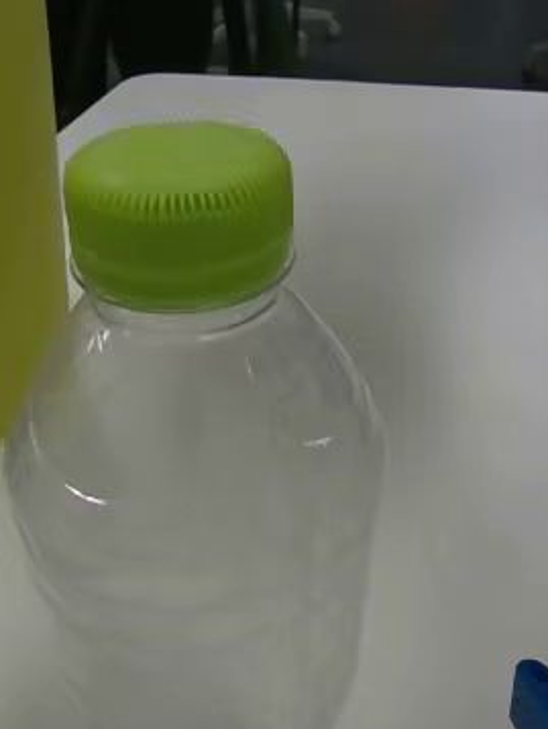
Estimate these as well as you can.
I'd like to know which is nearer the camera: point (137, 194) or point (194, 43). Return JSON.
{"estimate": "point (137, 194)"}
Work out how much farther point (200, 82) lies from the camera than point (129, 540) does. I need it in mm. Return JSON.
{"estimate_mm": 714}
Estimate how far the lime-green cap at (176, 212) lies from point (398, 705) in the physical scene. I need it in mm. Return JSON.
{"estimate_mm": 216}
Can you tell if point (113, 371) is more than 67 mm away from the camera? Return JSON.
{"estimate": true}
